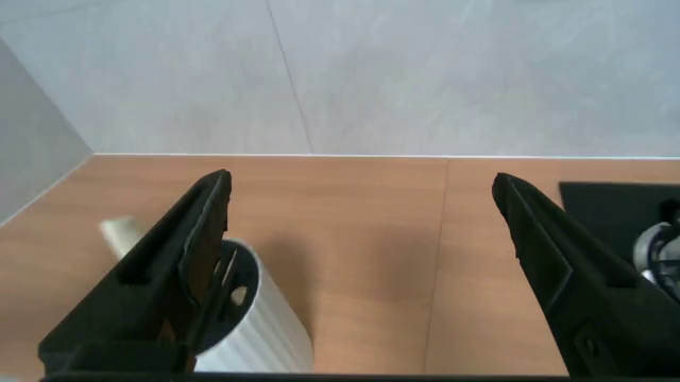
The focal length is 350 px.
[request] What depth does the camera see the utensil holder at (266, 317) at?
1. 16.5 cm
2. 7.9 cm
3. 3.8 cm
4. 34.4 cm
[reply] 4.
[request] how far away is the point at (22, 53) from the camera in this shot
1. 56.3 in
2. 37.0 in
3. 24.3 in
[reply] 2.
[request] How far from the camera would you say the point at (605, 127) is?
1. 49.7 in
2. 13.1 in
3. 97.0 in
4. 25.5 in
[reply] 4.
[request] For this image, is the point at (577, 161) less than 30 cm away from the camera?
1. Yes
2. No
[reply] 2.
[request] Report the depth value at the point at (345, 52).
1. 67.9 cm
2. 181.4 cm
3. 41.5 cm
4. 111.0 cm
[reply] 1.
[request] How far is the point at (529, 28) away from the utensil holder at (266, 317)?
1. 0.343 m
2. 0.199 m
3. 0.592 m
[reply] 3.
